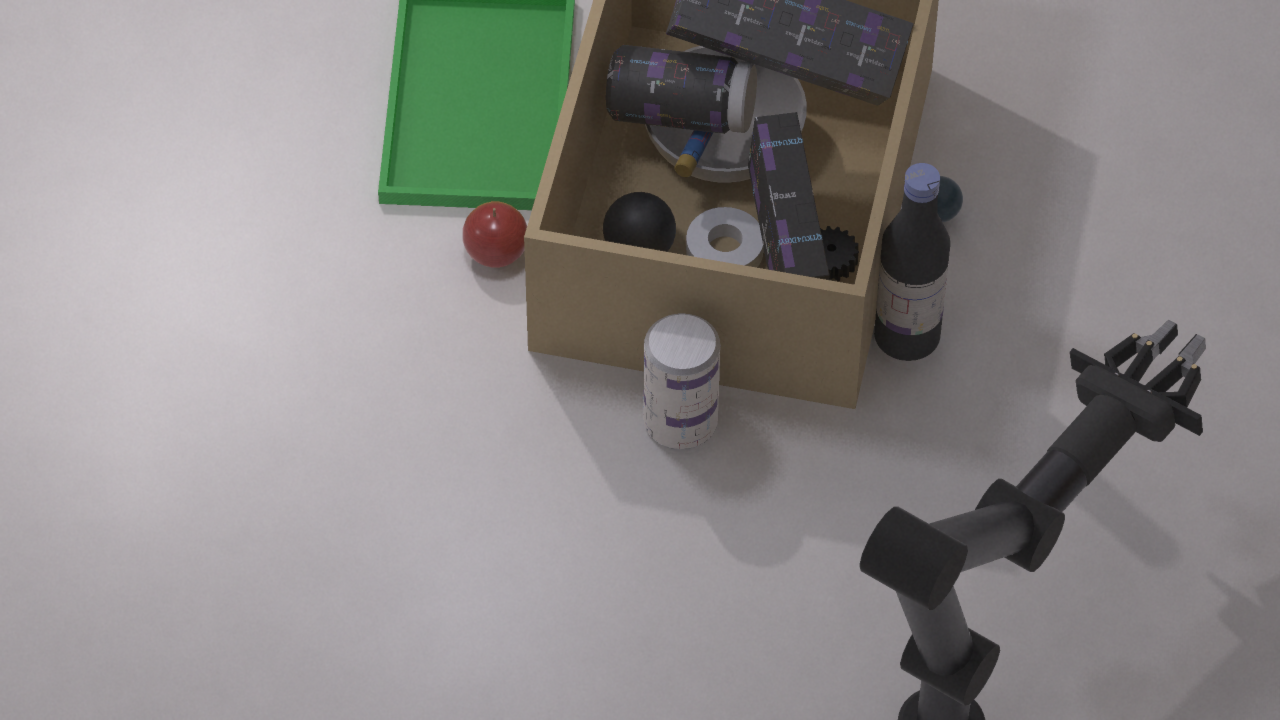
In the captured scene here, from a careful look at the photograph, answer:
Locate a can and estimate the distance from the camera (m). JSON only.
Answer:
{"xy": [681, 381], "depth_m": 3.515}

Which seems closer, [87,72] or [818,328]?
[818,328]

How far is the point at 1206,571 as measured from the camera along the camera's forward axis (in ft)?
11.591

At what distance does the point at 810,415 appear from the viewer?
362.7 centimetres

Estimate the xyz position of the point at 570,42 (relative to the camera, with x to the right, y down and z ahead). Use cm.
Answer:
(-6.6, -30.0, 385.1)

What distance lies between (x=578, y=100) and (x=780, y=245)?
227mm

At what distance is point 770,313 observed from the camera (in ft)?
11.617

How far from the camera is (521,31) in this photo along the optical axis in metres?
3.879

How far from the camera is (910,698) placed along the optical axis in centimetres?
341.9

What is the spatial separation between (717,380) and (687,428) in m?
0.054

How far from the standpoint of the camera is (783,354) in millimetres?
3586

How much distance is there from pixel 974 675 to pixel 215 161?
94.3 centimetres

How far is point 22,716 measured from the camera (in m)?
3.446

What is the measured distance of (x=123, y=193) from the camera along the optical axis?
3769 mm

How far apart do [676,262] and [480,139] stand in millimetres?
363

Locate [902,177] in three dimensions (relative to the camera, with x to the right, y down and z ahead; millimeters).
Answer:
(239, -166, 3708)

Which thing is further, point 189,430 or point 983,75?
point 983,75
